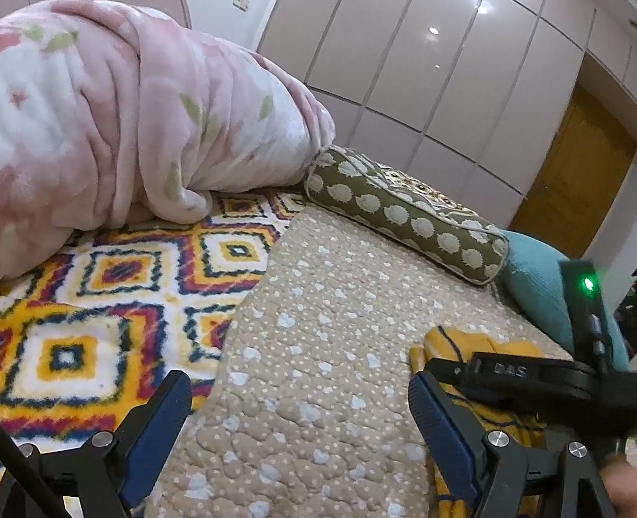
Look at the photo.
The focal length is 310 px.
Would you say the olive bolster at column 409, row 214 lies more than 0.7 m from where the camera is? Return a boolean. false
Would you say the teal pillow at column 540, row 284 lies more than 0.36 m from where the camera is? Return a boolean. true
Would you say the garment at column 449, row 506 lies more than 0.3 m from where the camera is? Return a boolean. false
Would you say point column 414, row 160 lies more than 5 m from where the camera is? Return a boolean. false
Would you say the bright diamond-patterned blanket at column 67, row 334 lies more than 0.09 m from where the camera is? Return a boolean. true
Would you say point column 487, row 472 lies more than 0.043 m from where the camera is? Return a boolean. true
